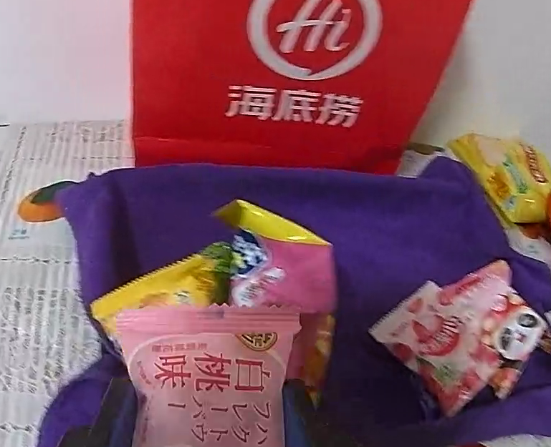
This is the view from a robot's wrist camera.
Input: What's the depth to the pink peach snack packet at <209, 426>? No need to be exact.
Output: 0.10 m
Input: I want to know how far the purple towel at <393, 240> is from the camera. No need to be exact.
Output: 0.36 m
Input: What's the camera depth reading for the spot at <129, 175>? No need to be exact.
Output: 0.30 m
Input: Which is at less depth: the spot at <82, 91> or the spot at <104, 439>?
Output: the spot at <104, 439>
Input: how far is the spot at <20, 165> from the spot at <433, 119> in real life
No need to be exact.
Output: 0.44 m
